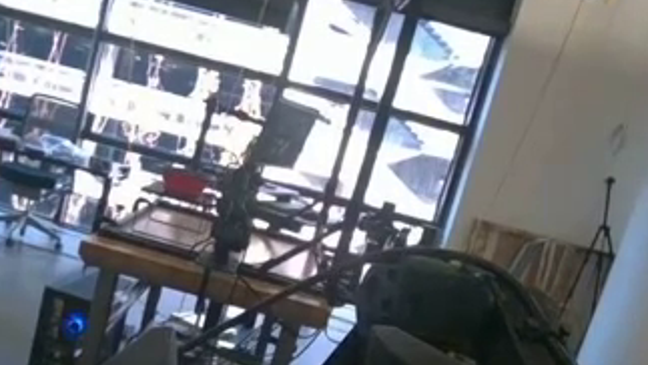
Could you estimate how far the surface at column 582, row 139 is from the camera? No need to be exact. 16 ft
How far is the surface at column 177, row 39 from the surface at column 542, row 159? No need to be exact. 9 ft
What is the distance between the camera and the surface at column 460, row 99? No need to be exact. 16 ft
Depth estimate for the surface at column 177, row 39, please. No need to be exact. 15 ft
